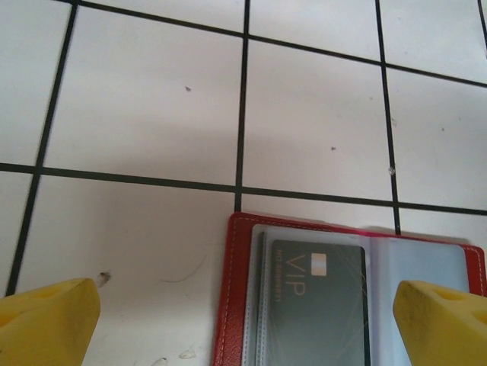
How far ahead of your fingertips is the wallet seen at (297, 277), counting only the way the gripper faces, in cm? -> Something like 4.6 centimeters.
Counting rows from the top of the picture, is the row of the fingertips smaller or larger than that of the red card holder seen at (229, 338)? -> The row number is smaller for the fingertips.
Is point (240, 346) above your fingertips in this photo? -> No.
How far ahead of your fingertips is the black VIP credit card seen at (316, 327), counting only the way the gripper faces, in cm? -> Something like 3.2 centimeters.
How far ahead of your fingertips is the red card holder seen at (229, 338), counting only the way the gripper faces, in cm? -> Something like 2.7 centimeters.
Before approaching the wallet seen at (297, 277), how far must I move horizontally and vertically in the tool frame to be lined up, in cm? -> To center the wallet seen at (297, 277) on the tool axis, the gripper moves 2.6 centimeters right and 3.6 centimeters down.
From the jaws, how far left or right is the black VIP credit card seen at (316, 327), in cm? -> From here, 3.5 centimeters right.
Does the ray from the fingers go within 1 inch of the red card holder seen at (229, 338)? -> No
